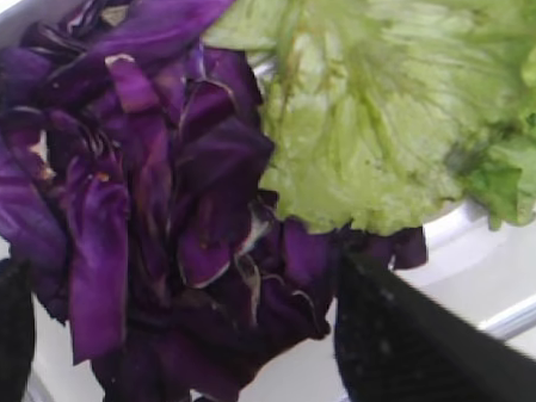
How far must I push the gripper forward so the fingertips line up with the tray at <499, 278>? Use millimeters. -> ~58 millimeters
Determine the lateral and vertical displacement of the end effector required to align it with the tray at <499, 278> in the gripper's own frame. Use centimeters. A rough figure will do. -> Right by 10 centimeters; down by 3 centimeters
